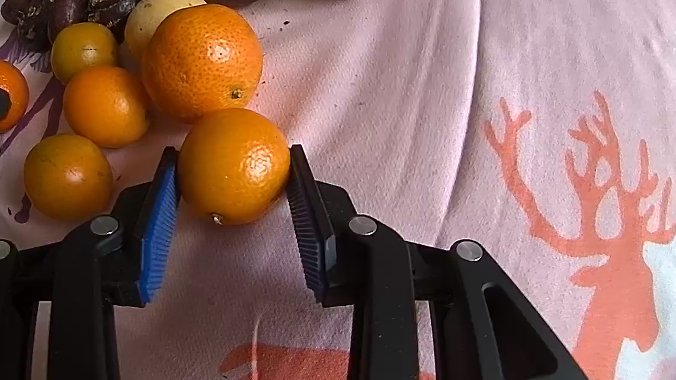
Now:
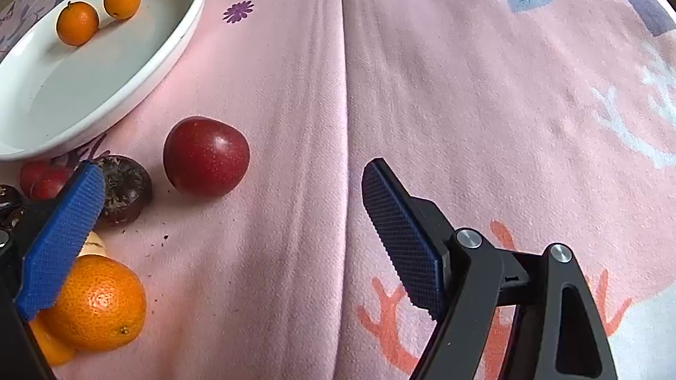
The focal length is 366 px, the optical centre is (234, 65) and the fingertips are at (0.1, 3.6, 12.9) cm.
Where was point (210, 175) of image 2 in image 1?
out of view
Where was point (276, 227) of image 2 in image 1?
[411, 33]
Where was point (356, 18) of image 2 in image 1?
out of view
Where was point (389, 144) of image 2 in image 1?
out of view
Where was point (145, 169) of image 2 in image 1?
out of view
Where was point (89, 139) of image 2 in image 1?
out of view
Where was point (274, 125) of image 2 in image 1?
out of view
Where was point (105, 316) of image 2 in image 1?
[223, 66]
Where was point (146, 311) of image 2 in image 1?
[258, 85]
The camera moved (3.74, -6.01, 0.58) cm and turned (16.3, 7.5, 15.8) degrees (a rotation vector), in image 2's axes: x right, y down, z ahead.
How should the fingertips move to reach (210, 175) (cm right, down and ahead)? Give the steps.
In image 1: out of view, so can't triangulate
Depth ≈ 15.5 cm
Right of the camera = (x − centre x) × depth ÷ focal length = (210 − 234) × 15.5 ÷ 366 = -1.0 cm
Down from the camera = (y − centre y) × depth ÷ focal length = (175 − 65) × 15.5 ÷ 366 = 4.7 cm
Offset = (right, down, depth) − fingertips = (-1.0, 4.7, 15.5) − (0.1, 3.6, 12.9) = (-1.1, 1.1, 2.6) cm
Between the fingers? no
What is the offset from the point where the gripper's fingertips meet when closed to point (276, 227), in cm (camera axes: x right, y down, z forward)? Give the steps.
In image 1: (411, 33)
Lens distortion: too large to triangulate
Depth ≈ 14.7 cm
Right of the camera ≈ 1.8 cm
Down from the camera ≈ 7.0 cm
Offset = (right, down, depth) − fingertips = (1.8, 7.0, 14.7) − (0.1, 3.6, 12.9) = (1.7, 3.4, 1.8) cm
Between the fingers? no
